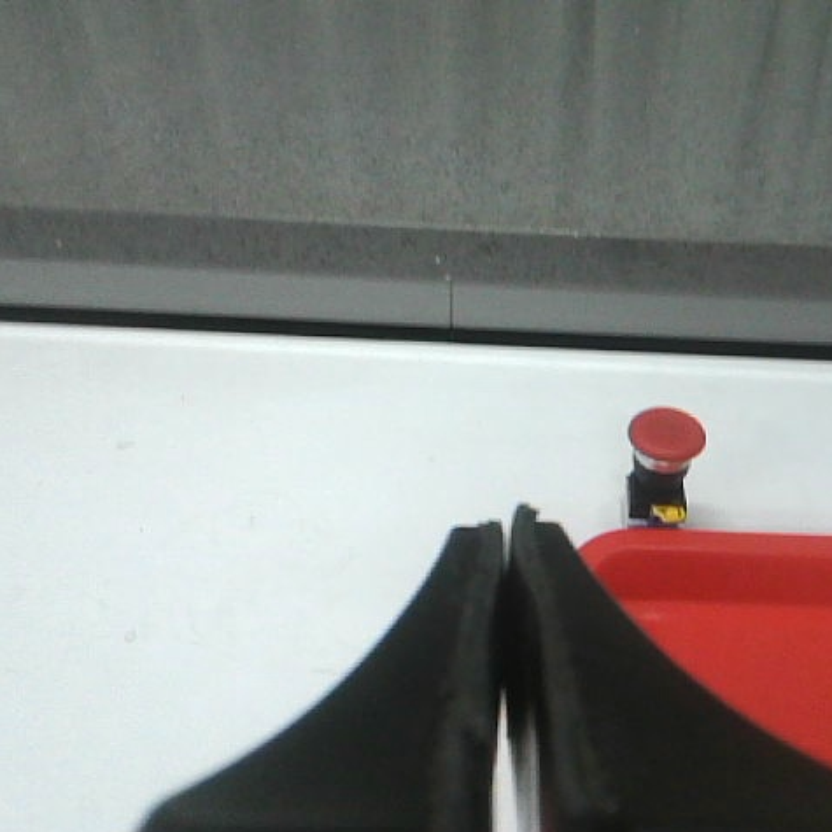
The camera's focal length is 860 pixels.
How broad is the red button?
a: 12.8 centimeters
b: 3.7 centimeters
c: 23.7 centimeters
d: 6.9 centimeters
=> b: 3.7 centimeters
